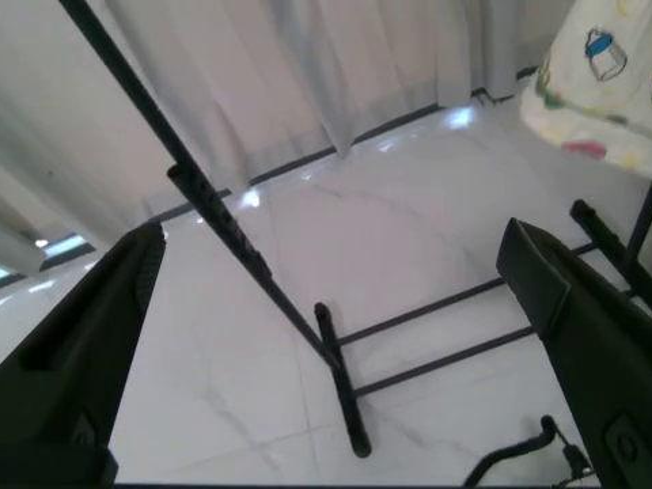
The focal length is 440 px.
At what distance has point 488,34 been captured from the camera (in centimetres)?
130.7

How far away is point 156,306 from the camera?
4.604 ft

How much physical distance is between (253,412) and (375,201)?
71.3 cm

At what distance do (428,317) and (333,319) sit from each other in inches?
9.79

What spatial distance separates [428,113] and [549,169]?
1.435 feet

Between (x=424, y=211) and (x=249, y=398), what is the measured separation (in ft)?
2.362

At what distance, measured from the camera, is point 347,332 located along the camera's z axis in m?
1.162

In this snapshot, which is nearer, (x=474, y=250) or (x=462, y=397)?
(x=462, y=397)

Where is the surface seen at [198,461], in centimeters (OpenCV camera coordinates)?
(-31.8, 54.3, 107.5)

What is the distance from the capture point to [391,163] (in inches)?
57.58

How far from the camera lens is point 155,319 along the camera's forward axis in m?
1.374

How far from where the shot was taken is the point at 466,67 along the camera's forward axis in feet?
4.487

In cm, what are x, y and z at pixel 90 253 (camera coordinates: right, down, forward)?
(-89.8, 3.4, 161.6)

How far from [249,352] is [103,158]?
0.794 metres

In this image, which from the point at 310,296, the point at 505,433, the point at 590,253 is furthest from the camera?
the point at 310,296

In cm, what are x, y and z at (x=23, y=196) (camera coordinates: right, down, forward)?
(-101.5, -16.2, 140.3)

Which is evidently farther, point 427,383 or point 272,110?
point 272,110

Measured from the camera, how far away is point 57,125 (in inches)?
49.22

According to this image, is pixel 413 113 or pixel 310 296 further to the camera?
pixel 413 113

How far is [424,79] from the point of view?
1456 millimetres

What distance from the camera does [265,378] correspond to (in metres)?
1.154

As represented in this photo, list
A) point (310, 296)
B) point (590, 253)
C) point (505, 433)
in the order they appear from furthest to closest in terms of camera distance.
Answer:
point (310, 296) > point (590, 253) > point (505, 433)

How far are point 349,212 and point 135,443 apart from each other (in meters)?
0.905
